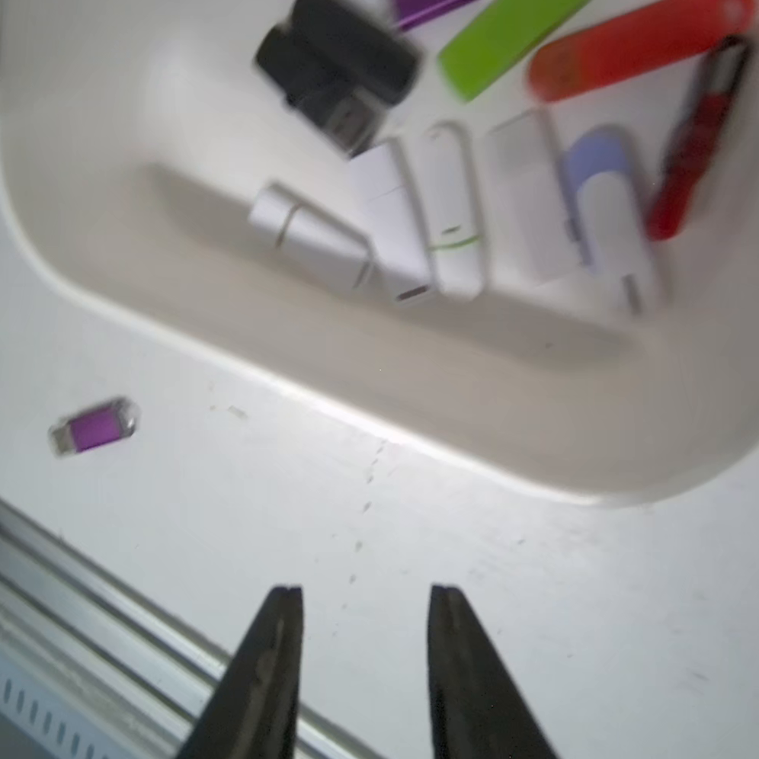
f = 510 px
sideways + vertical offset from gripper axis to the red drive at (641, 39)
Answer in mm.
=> The gripper should go 88 mm right and 90 mm up.
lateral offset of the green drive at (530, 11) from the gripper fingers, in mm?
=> 57 mm right, approximately.
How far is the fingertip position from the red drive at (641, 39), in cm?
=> Distance is 17.3 cm.
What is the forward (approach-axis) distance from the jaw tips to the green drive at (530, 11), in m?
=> Roughly 0.130 m.
